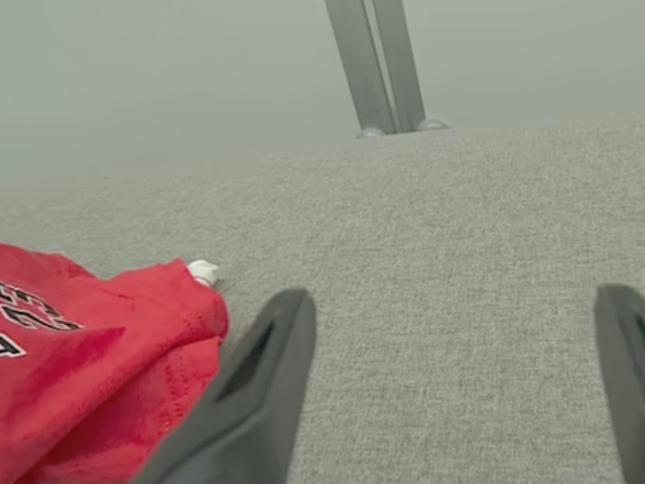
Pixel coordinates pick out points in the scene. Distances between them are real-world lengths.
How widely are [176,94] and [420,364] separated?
64.8 cm

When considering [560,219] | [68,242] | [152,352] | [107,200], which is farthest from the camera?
[107,200]

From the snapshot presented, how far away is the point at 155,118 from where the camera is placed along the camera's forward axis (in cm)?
85.9

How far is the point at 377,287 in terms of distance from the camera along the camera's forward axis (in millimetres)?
297

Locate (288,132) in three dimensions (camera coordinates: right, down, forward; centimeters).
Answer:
(-3.6, -12.4, 81.8)

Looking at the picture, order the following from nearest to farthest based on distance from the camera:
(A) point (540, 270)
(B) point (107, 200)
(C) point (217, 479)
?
(C) point (217, 479) → (A) point (540, 270) → (B) point (107, 200)

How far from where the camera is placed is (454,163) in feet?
1.26

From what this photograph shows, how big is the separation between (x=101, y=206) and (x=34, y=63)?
48.1cm

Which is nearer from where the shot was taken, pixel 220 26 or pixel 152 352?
pixel 152 352

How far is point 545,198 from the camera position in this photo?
32.5 cm

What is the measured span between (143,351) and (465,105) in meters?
0.57

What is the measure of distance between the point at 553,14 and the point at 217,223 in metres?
0.45

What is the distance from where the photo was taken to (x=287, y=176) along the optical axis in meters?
0.43

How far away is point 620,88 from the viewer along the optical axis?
0.69 metres

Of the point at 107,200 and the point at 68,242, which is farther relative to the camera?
the point at 107,200

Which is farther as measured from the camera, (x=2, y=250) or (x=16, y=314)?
(x=2, y=250)

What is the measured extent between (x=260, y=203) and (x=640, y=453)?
0.33m

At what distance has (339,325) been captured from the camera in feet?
0.93

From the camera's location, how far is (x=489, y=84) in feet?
2.38

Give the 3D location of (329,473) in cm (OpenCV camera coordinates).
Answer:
(0.3, 7.4, 22.5)

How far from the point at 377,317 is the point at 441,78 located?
1.676 feet

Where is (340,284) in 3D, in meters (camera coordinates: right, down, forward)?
(0.009, 0.019, 0.306)

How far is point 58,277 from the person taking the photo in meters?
0.29
